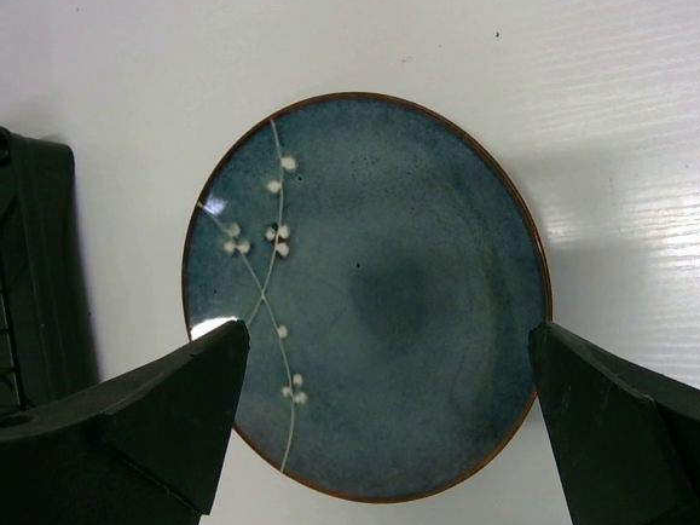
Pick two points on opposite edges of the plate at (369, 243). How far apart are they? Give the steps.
Actual size ≈ 20.8 cm
Opposite edges: (280, 111), (460, 481)
Size in the image = √((460 − 280)² + (481 − 111)²) = 411 px
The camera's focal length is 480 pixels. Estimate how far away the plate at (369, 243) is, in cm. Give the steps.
Distance from the camera = focal length × actual size / size in the image = 480 × 20.8 / 411 = 24.3 cm
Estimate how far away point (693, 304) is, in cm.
20.6
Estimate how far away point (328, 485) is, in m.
0.26
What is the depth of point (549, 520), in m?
0.24
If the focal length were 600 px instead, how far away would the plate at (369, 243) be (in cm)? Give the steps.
Distance from the camera = focal length × actual size / size in the image = 600 × 20.8 / 411 = 30.4 cm
